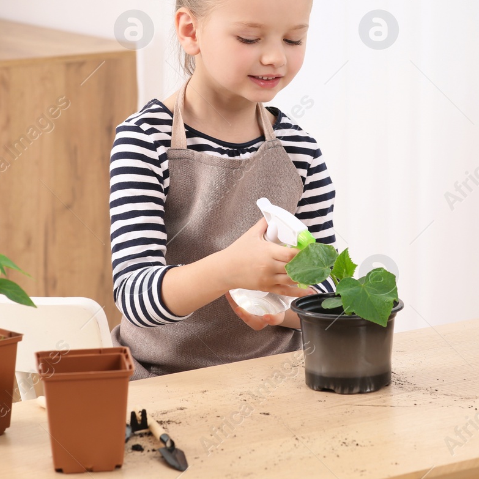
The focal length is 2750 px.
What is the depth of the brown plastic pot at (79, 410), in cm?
290.3
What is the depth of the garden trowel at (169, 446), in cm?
295.7
